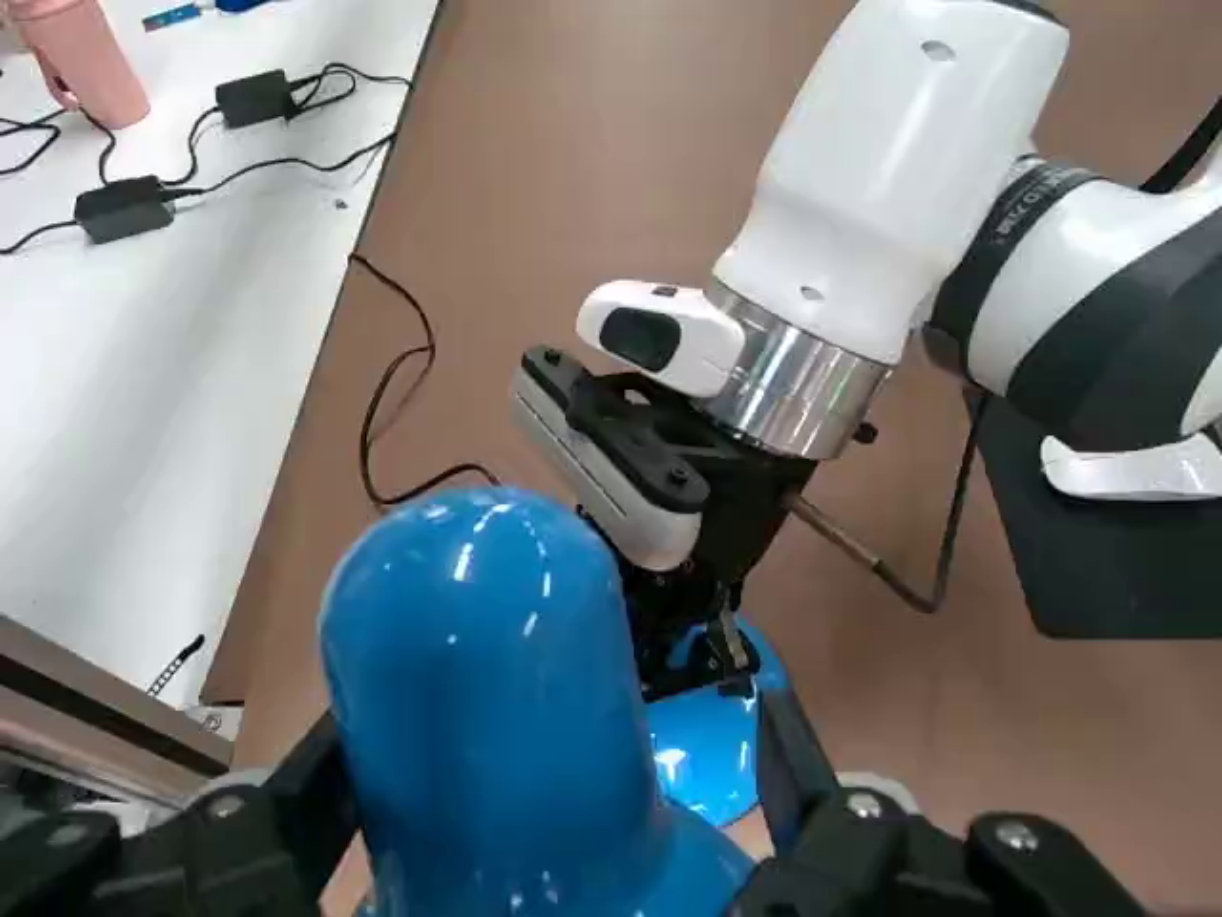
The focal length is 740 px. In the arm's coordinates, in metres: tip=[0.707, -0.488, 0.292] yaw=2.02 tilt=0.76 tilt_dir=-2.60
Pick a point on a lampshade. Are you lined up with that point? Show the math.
Lampshade: at (487, 669)
Spot straight below the gripper: (575, 709)
Error right in the image: about -0.004 m
Error up in the image: about -0.011 m (as if seen from straight overhead; perspective puts the point's pixel above the landing spot)
Image right, in the arm's axes = (cos(yaw), sin(yaw)) = (cos(2.02), sin(2.02)) = (-0.434, 0.901)
Image up, in the arm's axes = (-sin(yaw), cos(yaw)) = (-0.901, -0.434)
Move = error right * image right + error up * image up = -0.004 * (-0.434, 0.901) + (-0.011) * (-0.901, -0.434) = (0.012, 0.001) m
Goal = tip + move = (0.707, -0.488) + (0.012, 0.001) = (0.719, -0.487) m
Length of the move = sqrt(0.012^2 + 0.001^2) = 0.012 m
Lined up (within 0.02 m)? 0.012 < 0.02, so yes
